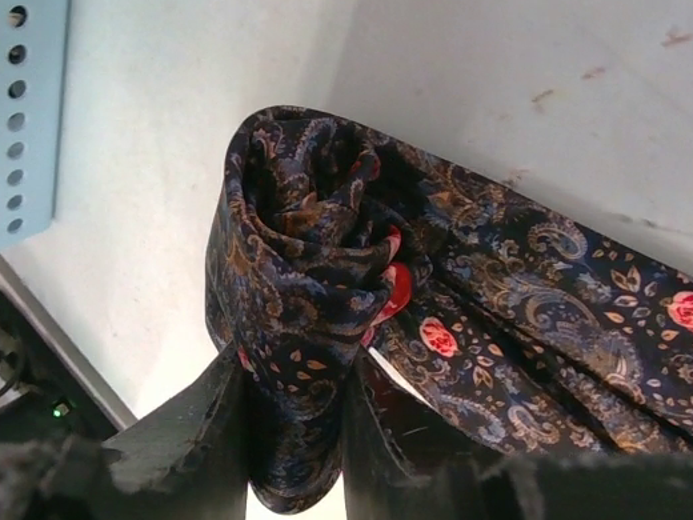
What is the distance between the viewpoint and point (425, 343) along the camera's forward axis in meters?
0.161

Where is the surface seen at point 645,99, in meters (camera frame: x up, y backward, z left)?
(0.033, -0.123, -0.061)

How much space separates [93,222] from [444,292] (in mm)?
183

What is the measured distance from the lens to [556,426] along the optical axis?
15.1 cm

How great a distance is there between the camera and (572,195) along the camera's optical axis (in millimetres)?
139

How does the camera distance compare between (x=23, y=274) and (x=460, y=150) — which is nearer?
(x=460, y=150)

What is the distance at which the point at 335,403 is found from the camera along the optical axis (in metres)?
0.118

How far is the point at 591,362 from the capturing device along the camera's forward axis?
0.473ft

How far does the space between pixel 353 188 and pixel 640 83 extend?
62mm

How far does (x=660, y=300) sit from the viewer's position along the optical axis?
0.133 metres

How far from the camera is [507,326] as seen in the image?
6.00 inches

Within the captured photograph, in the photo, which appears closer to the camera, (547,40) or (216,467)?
(216,467)

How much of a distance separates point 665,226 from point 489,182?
0.039m

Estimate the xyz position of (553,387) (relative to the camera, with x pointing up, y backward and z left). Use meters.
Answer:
(-0.033, -0.151, -0.053)

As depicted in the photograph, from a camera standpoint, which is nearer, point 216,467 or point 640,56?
point 216,467

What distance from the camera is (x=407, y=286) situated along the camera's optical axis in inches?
6.08

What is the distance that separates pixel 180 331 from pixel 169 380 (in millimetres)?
38

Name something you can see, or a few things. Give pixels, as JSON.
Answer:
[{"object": "tie", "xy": [595, 343]}]
